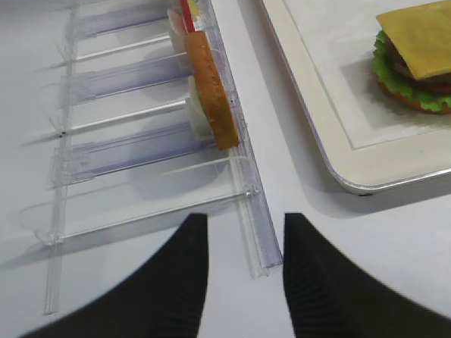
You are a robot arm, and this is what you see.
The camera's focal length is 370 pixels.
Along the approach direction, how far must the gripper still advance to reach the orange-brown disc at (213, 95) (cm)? around 16.0 cm
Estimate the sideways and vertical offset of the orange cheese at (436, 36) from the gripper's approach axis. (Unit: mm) 165 mm right, 47 mm up
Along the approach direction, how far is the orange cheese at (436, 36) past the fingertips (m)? around 0.230 m
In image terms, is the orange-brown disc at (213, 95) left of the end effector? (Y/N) Y
